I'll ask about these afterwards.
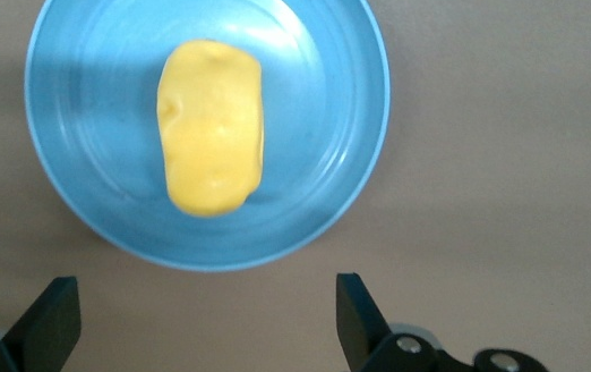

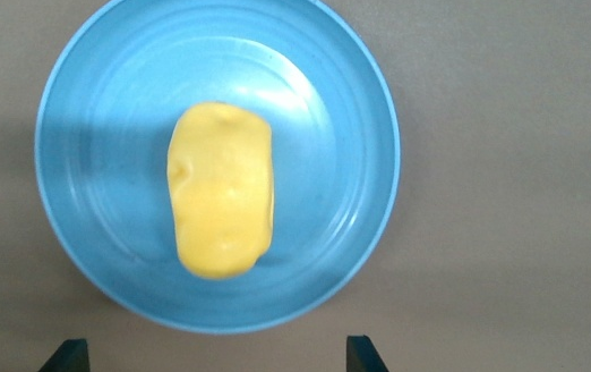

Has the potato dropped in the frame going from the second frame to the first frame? no
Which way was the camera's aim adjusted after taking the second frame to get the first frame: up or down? down
